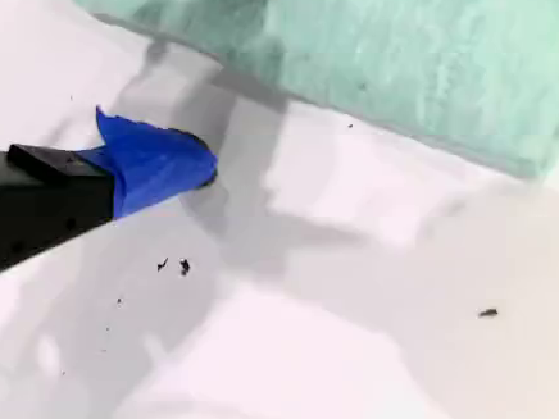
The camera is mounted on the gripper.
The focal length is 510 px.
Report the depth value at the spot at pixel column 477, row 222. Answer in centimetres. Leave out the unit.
10.2
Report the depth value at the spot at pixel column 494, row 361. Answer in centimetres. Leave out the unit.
10.0
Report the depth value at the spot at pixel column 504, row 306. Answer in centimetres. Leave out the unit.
10.0
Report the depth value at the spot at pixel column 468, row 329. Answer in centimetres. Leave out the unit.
10.3
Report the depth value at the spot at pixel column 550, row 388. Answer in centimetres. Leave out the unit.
9.5
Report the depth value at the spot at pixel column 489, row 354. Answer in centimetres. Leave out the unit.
10.1
